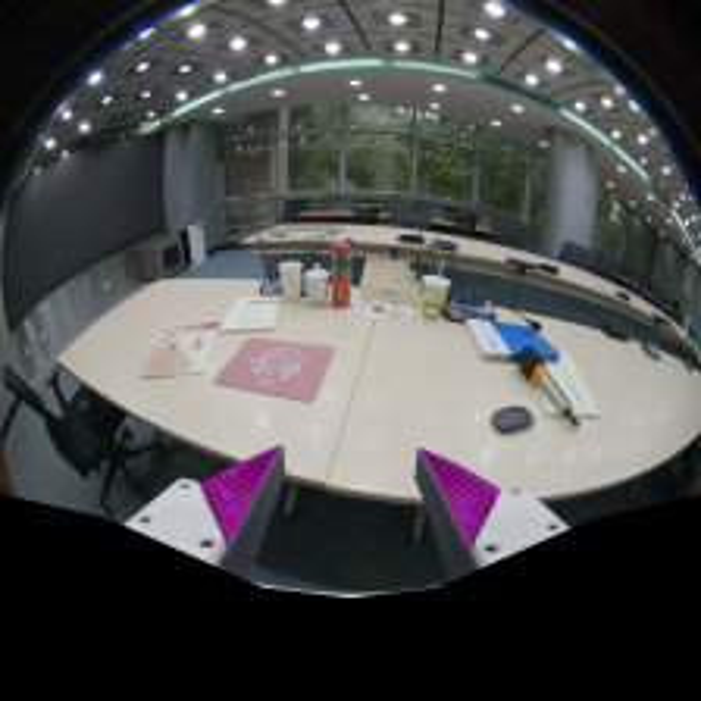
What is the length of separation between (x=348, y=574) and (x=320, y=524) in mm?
268

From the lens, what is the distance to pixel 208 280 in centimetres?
123.2

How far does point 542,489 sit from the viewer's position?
360mm

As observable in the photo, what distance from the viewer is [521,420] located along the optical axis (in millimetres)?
487

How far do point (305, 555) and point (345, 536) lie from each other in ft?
0.631

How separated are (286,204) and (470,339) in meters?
4.526

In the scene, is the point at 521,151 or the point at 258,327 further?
the point at 521,151

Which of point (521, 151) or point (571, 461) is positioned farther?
point (521, 151)

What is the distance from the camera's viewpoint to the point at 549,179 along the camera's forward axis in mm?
2849

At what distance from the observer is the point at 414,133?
3.961 meters

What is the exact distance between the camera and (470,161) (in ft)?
13.646

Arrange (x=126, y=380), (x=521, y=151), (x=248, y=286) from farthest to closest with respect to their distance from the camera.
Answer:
(x=521, y=151) → (x=248, y=286) → (x=126, y=380)

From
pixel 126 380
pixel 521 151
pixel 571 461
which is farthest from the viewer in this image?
pixel 521 151

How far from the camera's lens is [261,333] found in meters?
0.794

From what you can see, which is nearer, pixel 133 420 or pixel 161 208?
pixel 133 420

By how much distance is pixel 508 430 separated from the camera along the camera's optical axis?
484mm

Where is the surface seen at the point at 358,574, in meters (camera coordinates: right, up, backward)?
(0.029, -0.876, -0.791)

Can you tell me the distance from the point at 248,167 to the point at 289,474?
597.7 centimetres

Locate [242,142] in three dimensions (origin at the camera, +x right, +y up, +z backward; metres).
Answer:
(-2.247, 4.295, -4.074)

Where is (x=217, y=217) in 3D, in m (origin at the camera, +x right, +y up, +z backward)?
(-2.800, 2.772, -4.763)

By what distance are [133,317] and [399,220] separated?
2650mm

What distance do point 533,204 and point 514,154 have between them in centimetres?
121.9

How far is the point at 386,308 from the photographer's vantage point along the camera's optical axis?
95.3 centimetres
